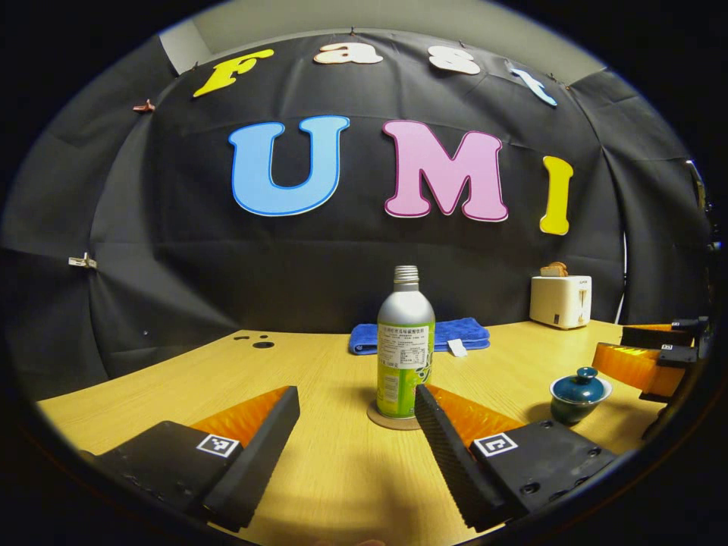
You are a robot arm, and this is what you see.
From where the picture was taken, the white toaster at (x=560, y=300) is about 19.8 in away.
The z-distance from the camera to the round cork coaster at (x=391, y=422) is 8.2 in.
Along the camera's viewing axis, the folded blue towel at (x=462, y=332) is 19.0 in out.
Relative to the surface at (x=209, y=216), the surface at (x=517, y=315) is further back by 4.2 in.
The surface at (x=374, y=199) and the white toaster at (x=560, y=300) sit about 23.0 in from each other.
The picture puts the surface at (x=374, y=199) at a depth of 20.0 in.
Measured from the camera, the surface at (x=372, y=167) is 19.6 in away.
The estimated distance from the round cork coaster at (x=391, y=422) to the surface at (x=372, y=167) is 20.9 in.
